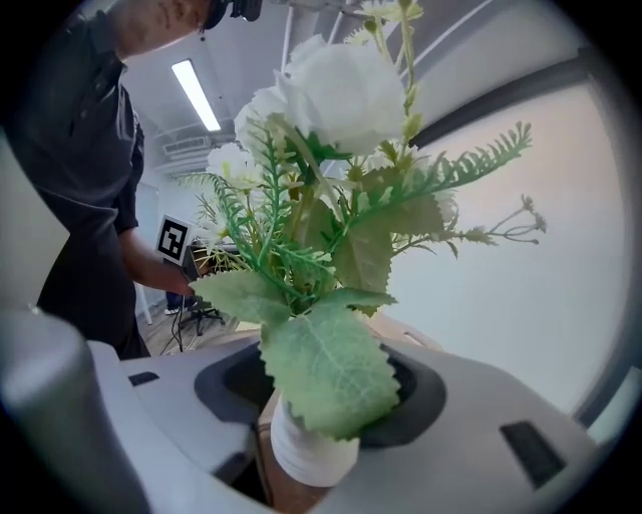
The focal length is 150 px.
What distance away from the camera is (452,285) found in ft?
2.026

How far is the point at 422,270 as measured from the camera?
804mm

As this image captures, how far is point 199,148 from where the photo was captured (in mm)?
1875

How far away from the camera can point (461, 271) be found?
580mm

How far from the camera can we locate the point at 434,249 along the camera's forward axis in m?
0.730

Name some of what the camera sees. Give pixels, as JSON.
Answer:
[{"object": "small white vase", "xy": [311, 453]}, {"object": "large leaf", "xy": [326, 366]}]

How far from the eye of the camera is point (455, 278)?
60.6 cm
